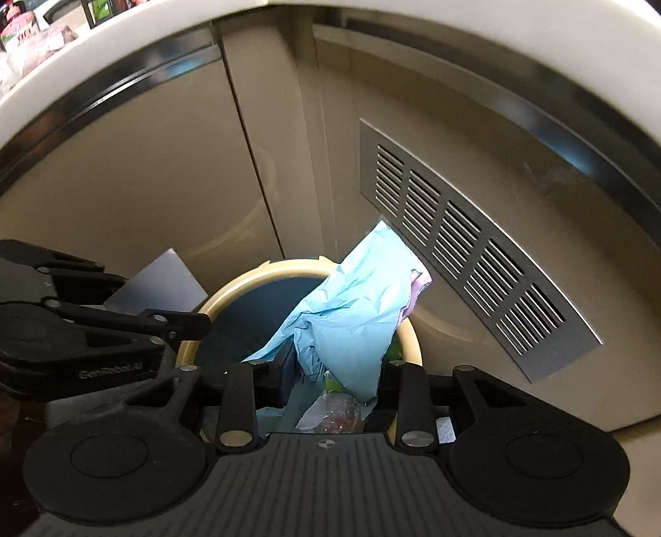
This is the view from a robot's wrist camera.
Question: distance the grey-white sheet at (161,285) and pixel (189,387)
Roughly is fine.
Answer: about 126 millimeters

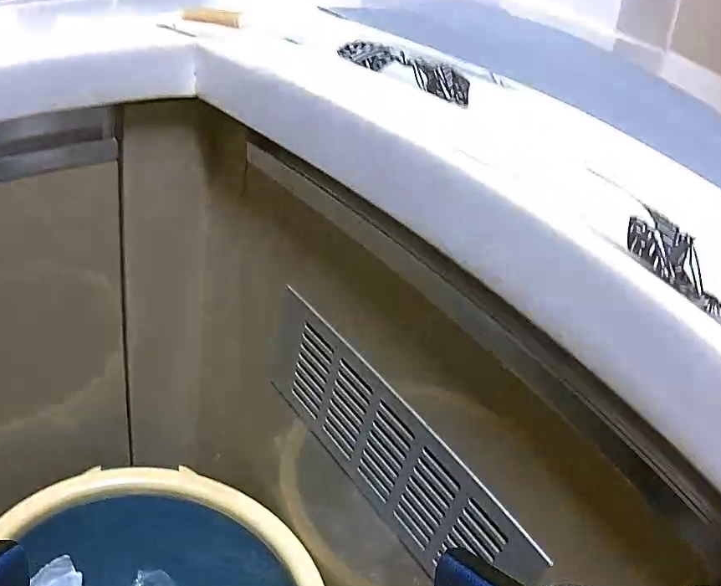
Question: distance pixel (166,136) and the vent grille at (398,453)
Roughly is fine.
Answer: about 255 millimeters

